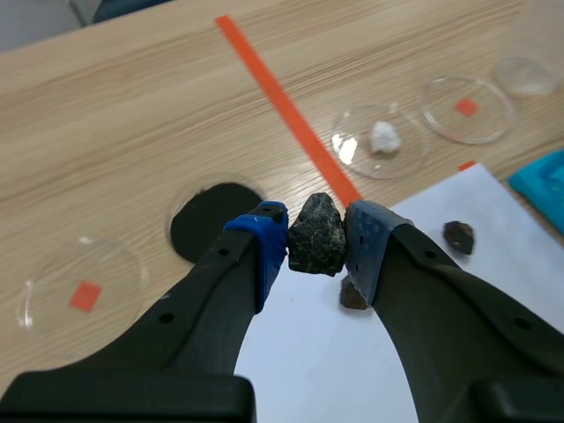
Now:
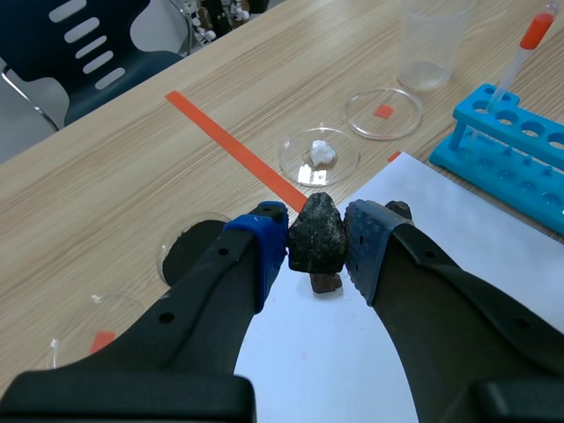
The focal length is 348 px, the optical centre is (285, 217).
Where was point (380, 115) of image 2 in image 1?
[461, 111]
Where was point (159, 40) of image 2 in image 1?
out of view
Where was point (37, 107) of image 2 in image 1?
out of view
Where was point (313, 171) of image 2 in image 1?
[368, 157]
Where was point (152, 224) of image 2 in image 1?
[170, 170]
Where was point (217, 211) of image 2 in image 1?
[247, 174]
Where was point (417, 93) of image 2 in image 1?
[510, 96]
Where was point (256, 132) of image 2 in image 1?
[312, 92]
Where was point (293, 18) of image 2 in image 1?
out of view
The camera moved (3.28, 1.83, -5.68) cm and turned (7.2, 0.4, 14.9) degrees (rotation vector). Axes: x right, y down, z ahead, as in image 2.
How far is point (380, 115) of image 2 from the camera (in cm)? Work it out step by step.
Same point in image 1: (461, 111)
Lens distortion: small
With the camera's turn undone = (461, 111) rotated by (-7.2, -0.4, -14.9) degrees = (425, 118)
Parallax in x = 425 − 380 = 45 px
Pixels from centre = 425 − 285 = 140 px
Depth = (focal length × move right − pixels from centre × move ahead) / parallax = (348 × 3.28 − 140 × (-5.68)) / 45 = (1141.44 − (-795.2)) / 45 = 1936.64 / 45 = 43.0 cm
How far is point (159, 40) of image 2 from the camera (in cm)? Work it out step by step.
Same point in image 1: out of view, so can't triangulate
Depth by eye ≈ 125.2 cm
